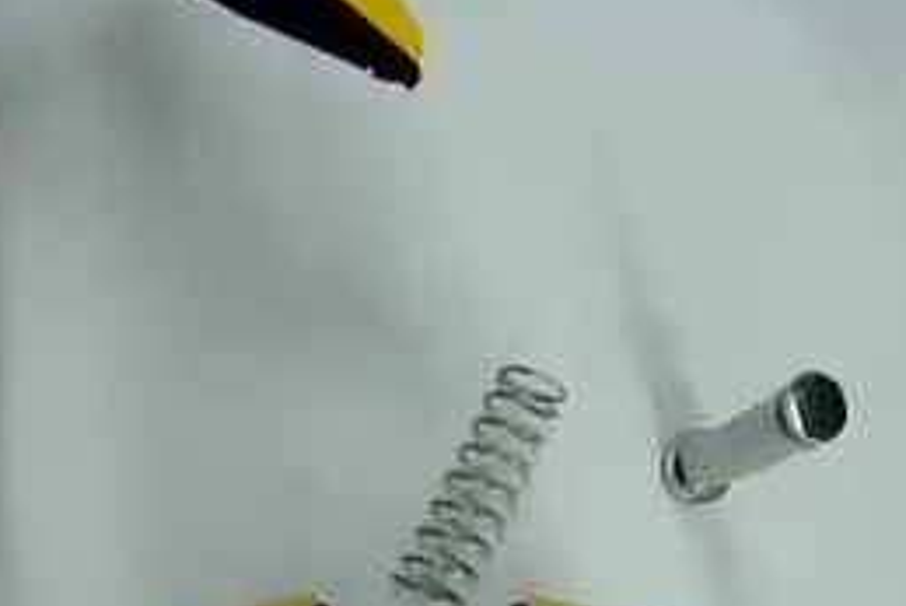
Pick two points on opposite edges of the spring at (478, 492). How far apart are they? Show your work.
True size ~ 5.3 cm
Edge pixels: (424, 597), (540, 377)
Size in pixels = sqrt((540 - 424)**2 + (597 - 377)**2) = 249 px
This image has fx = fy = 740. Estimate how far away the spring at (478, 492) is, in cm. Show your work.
Depth = focal length * true size / size in pixels = 740 * 5.3 / 249 = 15.8 cm
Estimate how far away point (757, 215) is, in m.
0.174
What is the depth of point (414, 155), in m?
0.184
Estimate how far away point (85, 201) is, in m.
0.184
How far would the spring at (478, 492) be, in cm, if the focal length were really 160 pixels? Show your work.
Depth = focal length * true size / size in pixels = 160 * 5.3 / 249 = 3.4 cm
